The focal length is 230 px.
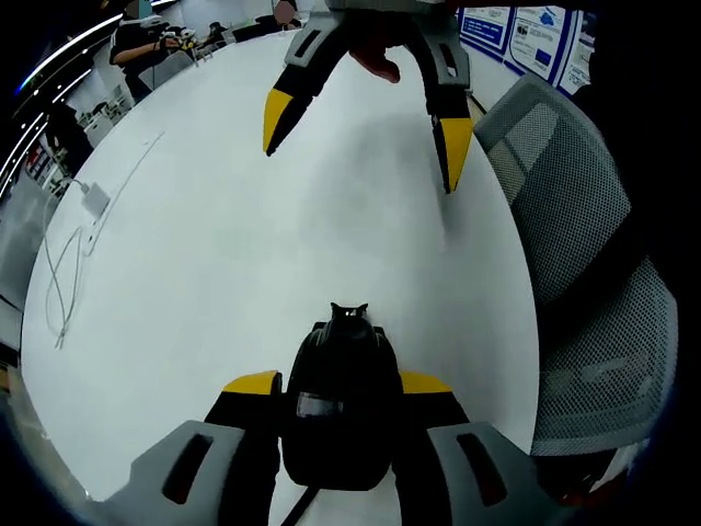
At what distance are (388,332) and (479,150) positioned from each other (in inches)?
11.12

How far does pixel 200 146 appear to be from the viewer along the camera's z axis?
0.272 m

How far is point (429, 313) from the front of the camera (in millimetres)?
171

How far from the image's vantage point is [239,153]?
0.830ft

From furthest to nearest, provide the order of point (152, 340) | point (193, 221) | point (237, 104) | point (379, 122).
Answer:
point (237, 104) → point (379, 122) → point (193, 221) → point (152, 340)

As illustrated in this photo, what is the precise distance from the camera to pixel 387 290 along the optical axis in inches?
7.02

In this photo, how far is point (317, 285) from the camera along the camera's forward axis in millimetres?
179

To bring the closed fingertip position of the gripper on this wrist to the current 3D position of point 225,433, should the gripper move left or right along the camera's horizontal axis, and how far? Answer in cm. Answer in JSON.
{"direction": "left", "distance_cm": 4.1}

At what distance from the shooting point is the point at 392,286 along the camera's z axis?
180 mm

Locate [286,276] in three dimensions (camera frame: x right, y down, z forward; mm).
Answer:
(-47, 8, 183)

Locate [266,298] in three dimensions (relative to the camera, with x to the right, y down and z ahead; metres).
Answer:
(-0.061, 0.025, 0.175)

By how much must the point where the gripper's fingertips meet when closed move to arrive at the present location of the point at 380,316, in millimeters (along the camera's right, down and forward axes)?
(24, -21, 55)

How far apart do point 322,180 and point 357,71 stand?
38.6 centimetres

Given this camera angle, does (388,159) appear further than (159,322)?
Yes

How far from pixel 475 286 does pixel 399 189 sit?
12.1cm

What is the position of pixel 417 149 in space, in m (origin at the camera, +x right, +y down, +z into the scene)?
(0.091, -0.145, 0.251)

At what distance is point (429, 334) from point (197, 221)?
0.248m

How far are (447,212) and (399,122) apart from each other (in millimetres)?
169

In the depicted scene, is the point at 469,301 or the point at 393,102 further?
the point at 393,102

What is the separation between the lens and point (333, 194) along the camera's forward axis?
0.714 feet

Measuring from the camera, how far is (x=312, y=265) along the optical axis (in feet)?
0.613

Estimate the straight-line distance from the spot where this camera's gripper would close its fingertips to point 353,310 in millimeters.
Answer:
58

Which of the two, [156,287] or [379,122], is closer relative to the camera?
[156,287]

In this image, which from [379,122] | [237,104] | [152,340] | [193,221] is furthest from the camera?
[237,104]

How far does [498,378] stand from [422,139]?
28.8cm

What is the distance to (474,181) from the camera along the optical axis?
0.759 feet

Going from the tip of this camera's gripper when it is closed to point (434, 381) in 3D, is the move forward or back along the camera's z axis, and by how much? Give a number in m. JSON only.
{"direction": "back", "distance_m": 0.026}
